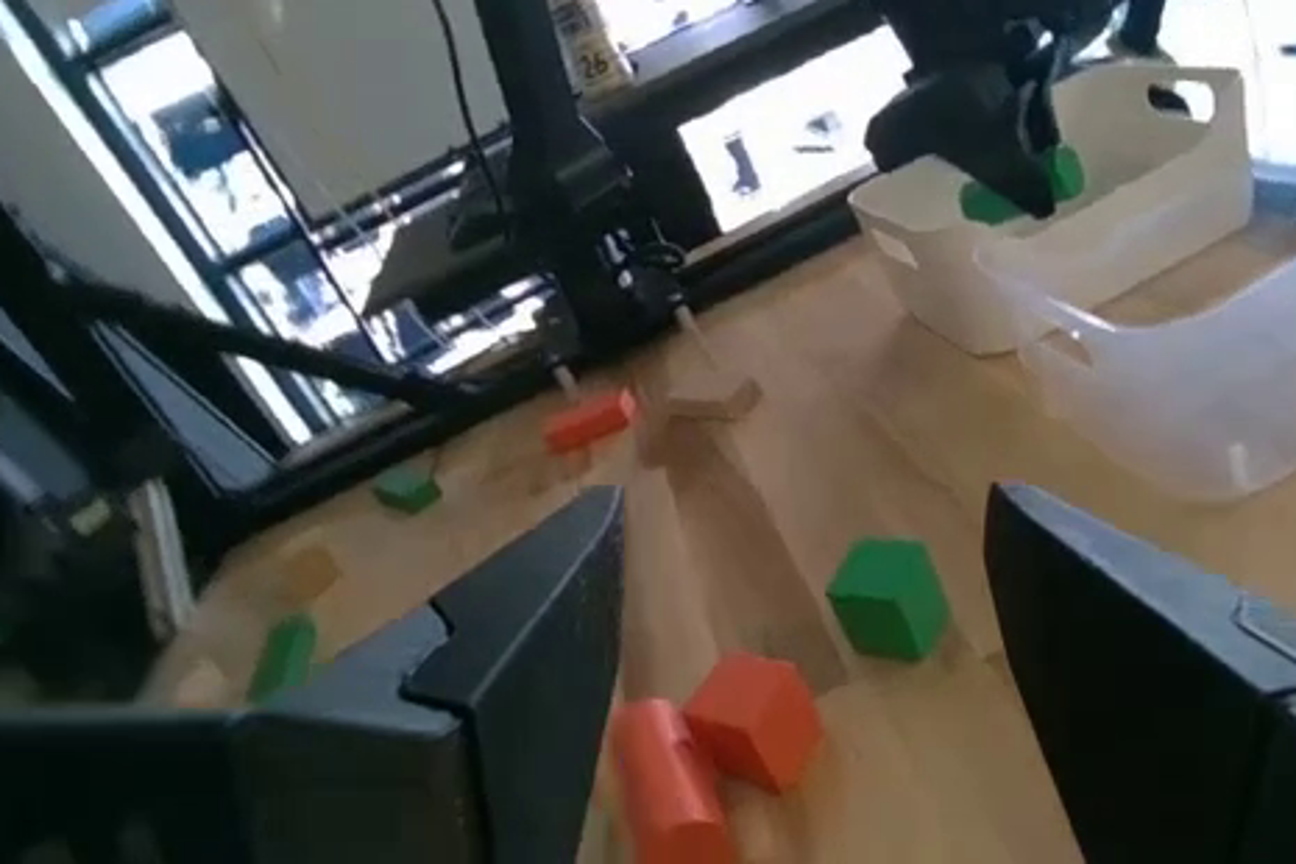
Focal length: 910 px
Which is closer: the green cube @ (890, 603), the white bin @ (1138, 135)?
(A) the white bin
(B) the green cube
(B) the green cube
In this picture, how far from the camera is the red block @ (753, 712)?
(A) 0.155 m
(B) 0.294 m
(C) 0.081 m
(B) 0.294 m
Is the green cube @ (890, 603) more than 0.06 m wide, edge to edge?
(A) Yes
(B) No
(B) No
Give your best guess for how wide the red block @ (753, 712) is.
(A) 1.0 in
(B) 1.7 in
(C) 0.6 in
(B) 1.7 in
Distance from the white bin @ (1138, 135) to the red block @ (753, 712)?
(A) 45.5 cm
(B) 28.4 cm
(A) 45.5 cm
